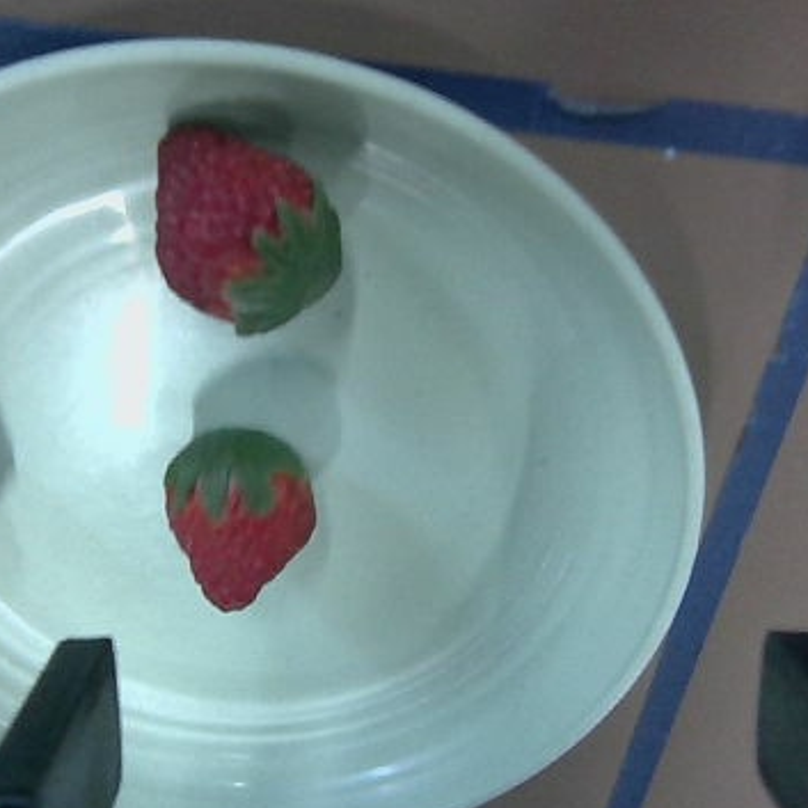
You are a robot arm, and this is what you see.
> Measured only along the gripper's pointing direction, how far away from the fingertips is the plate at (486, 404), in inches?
2.8 in
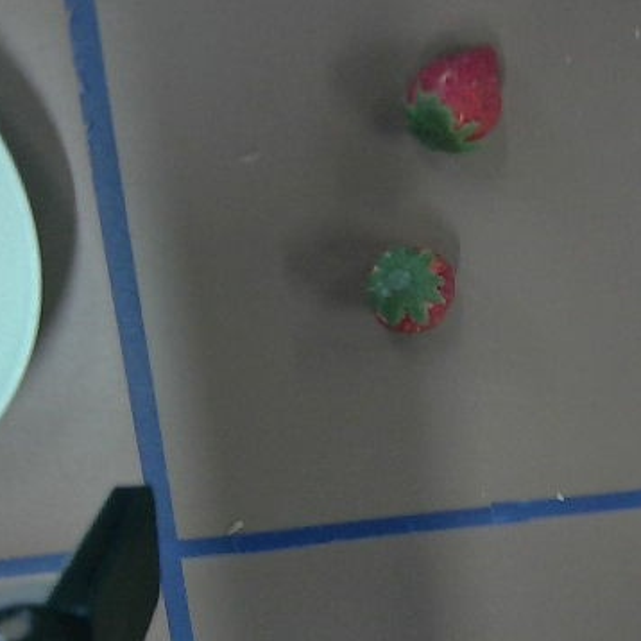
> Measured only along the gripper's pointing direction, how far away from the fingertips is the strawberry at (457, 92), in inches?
4.8 in
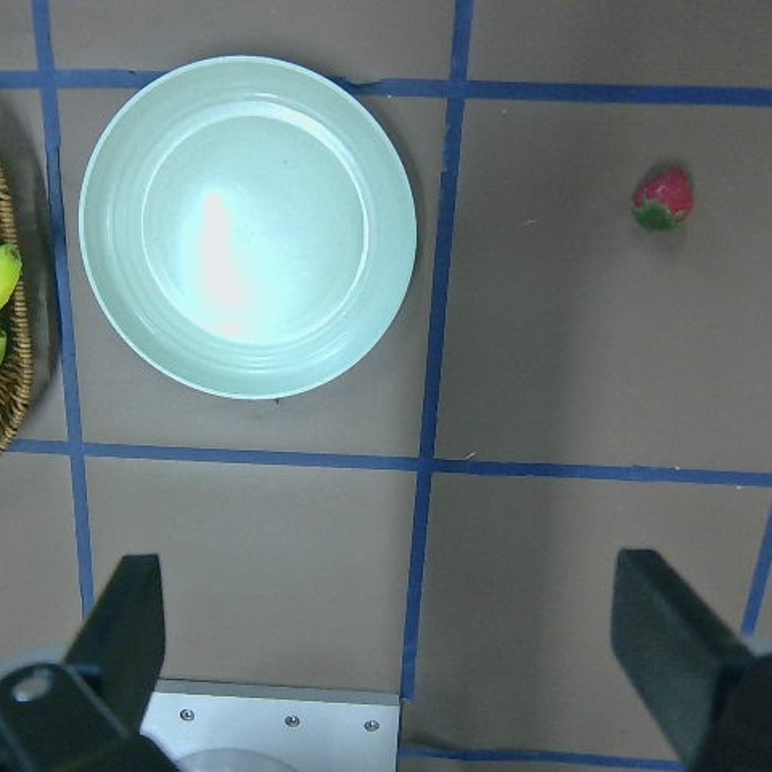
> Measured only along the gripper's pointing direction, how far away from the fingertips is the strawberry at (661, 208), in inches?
11.2 in
